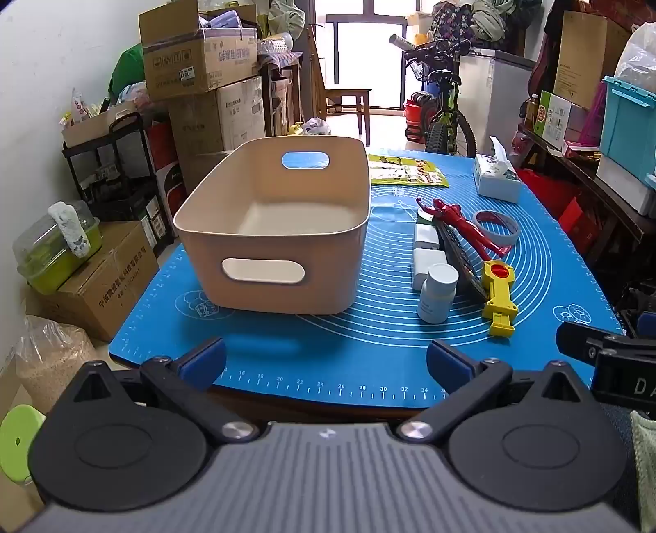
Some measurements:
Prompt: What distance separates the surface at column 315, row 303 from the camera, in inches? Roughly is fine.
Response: Roughly 12 inches.

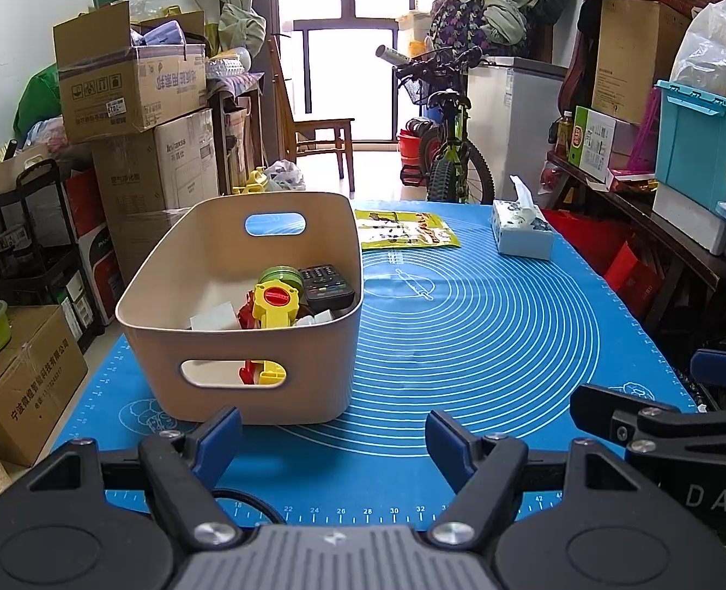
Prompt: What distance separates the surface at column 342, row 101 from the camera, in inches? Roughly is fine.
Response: Roughly 126 inches.

